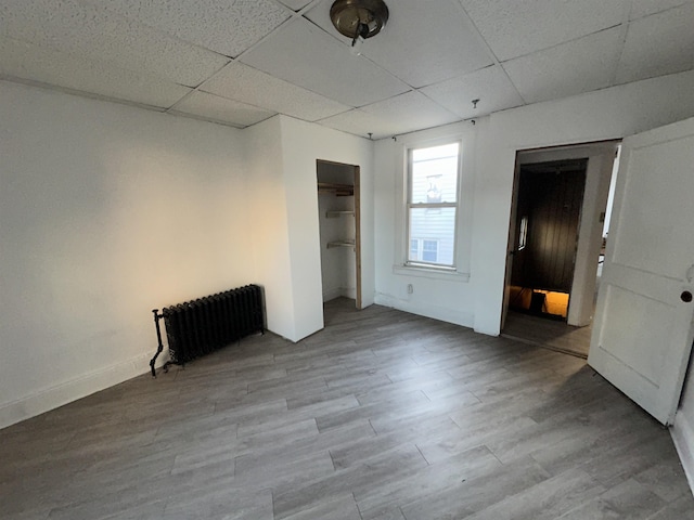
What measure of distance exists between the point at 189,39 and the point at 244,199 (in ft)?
6.16

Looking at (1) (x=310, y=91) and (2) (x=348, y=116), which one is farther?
(2) (x=348, y=116)

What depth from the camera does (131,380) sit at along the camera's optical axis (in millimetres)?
2504

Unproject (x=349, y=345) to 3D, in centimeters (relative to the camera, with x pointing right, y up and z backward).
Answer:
(3, -98, -305)

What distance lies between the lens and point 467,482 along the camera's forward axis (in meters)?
1.49

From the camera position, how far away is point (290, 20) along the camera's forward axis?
1.34 meters

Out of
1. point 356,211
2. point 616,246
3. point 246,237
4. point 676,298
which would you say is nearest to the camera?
point 676,298

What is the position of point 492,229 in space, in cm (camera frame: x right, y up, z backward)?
(166, 35, -301)

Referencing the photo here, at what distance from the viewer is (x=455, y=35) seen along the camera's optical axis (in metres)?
1.49

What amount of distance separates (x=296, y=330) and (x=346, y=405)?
1.22 metres

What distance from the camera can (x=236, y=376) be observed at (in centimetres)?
253

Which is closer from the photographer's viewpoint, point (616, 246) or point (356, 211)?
point (616, 246)

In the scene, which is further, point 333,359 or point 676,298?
point 333,359

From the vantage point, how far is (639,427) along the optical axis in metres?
1.84

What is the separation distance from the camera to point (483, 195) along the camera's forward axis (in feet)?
10.0

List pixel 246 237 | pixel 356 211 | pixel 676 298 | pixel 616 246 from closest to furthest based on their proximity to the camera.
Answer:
pixel 676 298 → pixel 616 246 → pixel 246 237 → pixel 356 211

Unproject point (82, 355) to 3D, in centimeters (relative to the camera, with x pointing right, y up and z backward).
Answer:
(-226, -82, -227)

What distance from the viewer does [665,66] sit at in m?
1.89

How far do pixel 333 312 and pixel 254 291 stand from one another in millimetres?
1288

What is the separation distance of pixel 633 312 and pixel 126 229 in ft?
14.4

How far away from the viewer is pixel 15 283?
1953 millimetres

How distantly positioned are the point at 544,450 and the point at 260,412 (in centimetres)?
196

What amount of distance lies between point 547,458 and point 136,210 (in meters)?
3.69
